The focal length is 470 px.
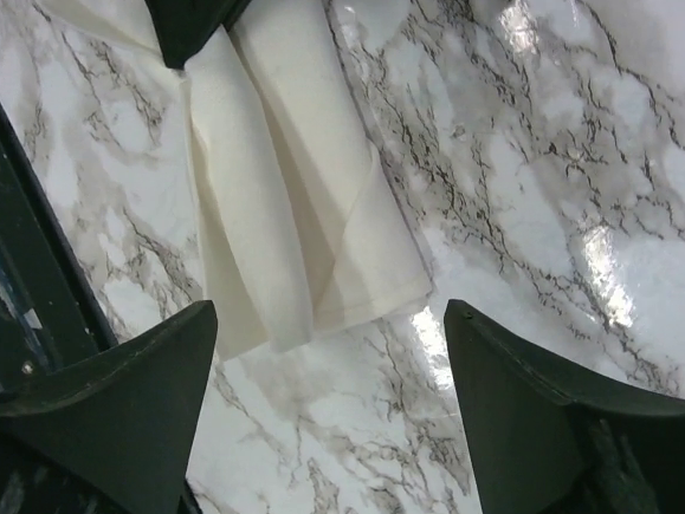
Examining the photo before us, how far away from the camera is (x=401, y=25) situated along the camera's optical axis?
21.6cm

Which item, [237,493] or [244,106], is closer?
[244,106]

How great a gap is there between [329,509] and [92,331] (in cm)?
21.5

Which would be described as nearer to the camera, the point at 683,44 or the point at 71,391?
the point at 71,391

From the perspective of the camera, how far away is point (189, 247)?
0.293 metres

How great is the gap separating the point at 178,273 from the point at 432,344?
16.7 centimetres

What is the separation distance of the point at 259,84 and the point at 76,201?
0.571 feet

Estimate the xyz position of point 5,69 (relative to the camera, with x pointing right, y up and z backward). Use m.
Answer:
(-0.224, 0.125, -0.306)

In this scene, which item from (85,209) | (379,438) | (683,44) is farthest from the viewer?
(85,209)

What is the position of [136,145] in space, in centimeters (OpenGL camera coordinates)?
(-12.7, 6.9, -28.6)

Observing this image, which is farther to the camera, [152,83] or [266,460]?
[266,460]

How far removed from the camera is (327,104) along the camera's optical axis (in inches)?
8.89

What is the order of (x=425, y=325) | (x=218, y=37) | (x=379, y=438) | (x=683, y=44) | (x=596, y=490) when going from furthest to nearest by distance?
(x=379, y=438), (x=425, y=325), (x=218, y=37), (x=683, y=44), (x=596, y=490)

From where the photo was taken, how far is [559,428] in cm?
7.0

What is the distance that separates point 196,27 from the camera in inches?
8.42

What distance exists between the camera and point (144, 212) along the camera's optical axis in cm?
29.8

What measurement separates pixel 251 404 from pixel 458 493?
141mm

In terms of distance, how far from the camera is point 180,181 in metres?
0.282

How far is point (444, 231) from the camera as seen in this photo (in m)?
0.236

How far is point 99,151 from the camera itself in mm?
297

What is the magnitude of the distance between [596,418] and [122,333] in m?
0.336

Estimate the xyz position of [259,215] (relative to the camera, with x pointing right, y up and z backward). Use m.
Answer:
(-0.036, 0.018, -0.204)

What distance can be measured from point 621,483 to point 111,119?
313 mm
